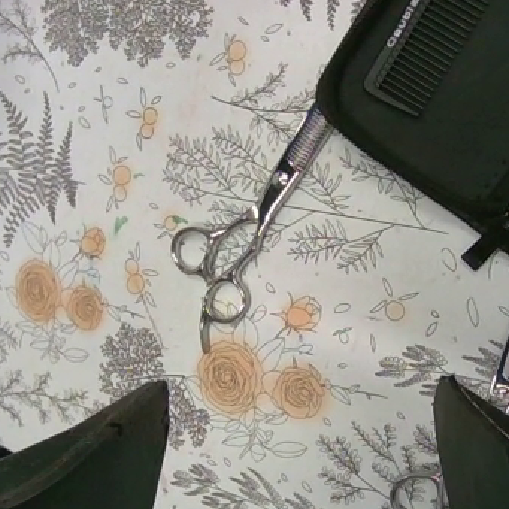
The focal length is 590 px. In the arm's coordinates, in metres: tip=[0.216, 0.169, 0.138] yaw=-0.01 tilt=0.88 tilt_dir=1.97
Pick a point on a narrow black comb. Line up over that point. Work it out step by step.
Narrow black comb: pixel (447, 8)
Spot straight below the gripper: (428, 341)
Offset right in the picture ≈ 0.010 m
Offset up in the picture ≈ 0.135 m
Picture right, in the arm's axes = (cos(yaw), sin(yaw)) = (cos(-0.01), sin(-0.01)) = (1.000, -0.010)
Picture up, in the arm's axes = (-sin(yaw), cos(yaw)) = (0.010, 1.000)
Move = offset right × picture right + offset up × picture up = 0.010 × (1.000, -0.010) + 0.135 × (0.010, 1.000) = (0.011, 0.135) m
Target = tip + move = (0.216, 0.169) + (0.011, 0.135) = (0.227, 0.304) m
Distance to move = √(0.011² + 0.135²) = 0.135 m
Lined up already (within 0.02 m)? 0.135 ≥ 0.02, so no
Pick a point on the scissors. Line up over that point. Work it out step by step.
Scissors: pixel (314, 130)
Spot straight below the gripper: (428, 341)
Offset right in the picture ≈ -0.052 m
Offset up in the picture ≈ 0.095 m
Picture right, in the arm's axes = (cos(yaw), sin(yaw)) = (cos(-0.01), sin(-0.01)) = (1.000, -0.010)
Picture up, in the arm's axes = (-sin(yaw), cos(yaw)) = (0.010, 1.000)
Move = offset right × picture right + offset up × picture up = -0.052 × (1.000, -0.010) + 0.095 × (0.010, 1.000) = (-0.051, 0.096) m
Target = tip + move = (0.216, 0.169) + (-0.051, 0.096) = (0.165, 0.265) m
Distance to move = √((-0.051)² + 0.096²) = 0.109 m
Lined up already (within 0.02 m)? 0.109 ≥ 0.02, so no
